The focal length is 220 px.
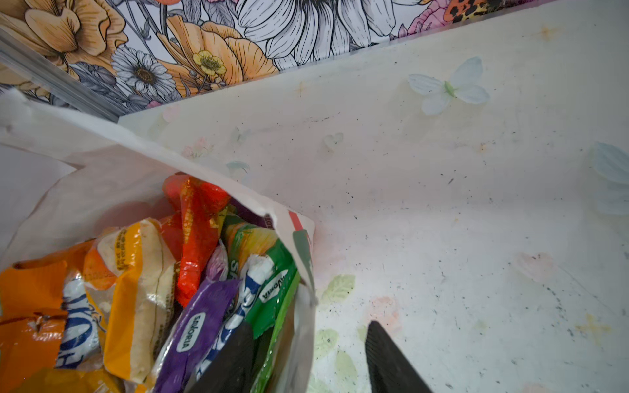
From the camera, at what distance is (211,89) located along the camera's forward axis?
0.54 m

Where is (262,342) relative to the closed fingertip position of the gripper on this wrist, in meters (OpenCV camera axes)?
(-0.025, 0.022, 0.034)

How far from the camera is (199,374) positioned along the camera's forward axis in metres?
0.12

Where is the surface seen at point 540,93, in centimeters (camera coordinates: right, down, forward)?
(31.4, -14.6, 29.9)

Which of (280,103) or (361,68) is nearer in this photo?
(361,68)

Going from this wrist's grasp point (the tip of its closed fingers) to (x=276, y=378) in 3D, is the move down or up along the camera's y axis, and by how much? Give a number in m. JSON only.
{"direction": "down", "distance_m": 0.038}

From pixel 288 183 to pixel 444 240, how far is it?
9.49 inches

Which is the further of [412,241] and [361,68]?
[361,68]

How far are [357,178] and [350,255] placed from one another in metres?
0.11

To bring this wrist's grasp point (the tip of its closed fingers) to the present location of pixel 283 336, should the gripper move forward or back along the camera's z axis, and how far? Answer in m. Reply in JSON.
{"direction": "forward", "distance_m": 0.030}

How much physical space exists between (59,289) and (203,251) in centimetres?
7.9

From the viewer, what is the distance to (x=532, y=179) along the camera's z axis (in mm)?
273

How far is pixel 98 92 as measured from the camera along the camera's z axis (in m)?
0.56

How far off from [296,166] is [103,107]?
593mm

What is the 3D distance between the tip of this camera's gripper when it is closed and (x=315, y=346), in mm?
229

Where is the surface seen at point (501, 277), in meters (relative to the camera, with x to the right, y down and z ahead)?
(0.223, 0.075, 0.253)

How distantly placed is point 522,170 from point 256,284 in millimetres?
348

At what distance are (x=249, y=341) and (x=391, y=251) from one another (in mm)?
251

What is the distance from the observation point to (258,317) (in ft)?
0.42

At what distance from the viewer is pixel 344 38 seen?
0.42 meters

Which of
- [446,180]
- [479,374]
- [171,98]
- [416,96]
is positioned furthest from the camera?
[171,98]

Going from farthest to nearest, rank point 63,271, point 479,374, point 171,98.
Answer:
point 171,98, point 479,374, point 63,271

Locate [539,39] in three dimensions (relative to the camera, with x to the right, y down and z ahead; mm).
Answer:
(335, -231, 322)

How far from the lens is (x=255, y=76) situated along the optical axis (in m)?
0.50

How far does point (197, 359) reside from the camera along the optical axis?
12.0 centimetres

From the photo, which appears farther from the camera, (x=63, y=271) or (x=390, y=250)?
(x=390, y=250)

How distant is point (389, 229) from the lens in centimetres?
30.5
